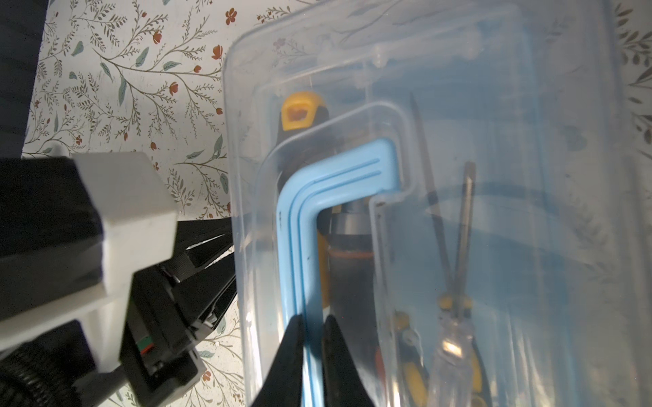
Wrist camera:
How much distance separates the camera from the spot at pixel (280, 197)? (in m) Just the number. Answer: 0.099
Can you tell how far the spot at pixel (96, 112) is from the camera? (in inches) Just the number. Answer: 13.4
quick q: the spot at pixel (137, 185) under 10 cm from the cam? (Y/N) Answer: Y.
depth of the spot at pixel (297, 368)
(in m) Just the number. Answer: 0.066
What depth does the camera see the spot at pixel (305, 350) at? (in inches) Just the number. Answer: 3.5
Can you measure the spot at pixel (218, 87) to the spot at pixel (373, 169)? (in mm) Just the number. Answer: 247
